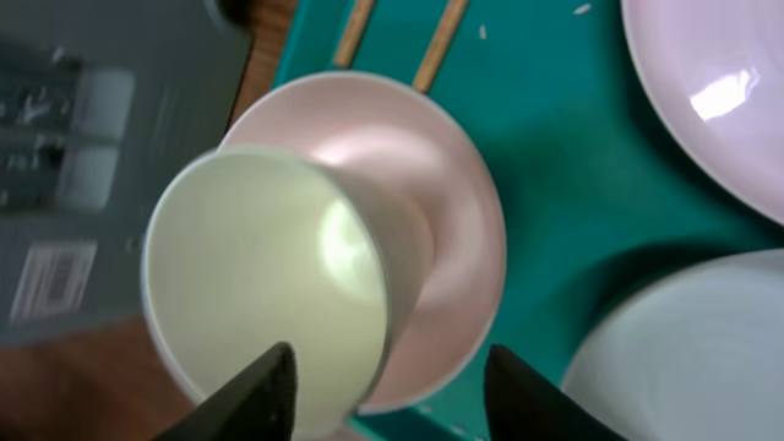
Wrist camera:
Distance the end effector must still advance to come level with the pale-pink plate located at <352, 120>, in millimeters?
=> 78 mm along the approach axis.
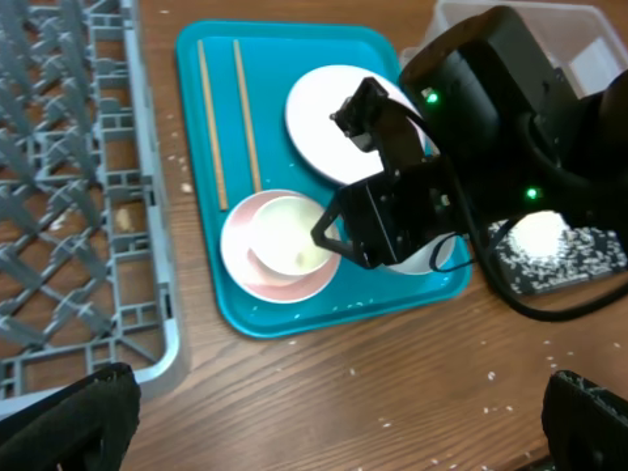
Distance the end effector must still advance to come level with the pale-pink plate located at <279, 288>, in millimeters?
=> 277 mm along the approach axis.
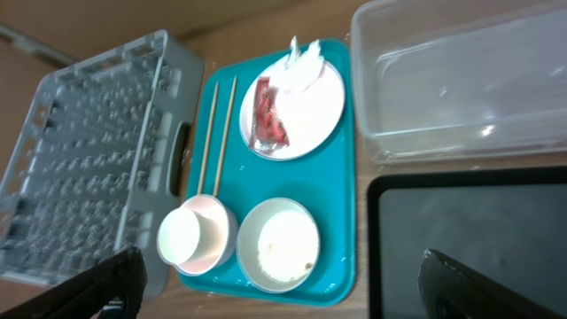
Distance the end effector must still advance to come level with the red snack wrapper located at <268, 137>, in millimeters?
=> 375 mm along the approach axis.
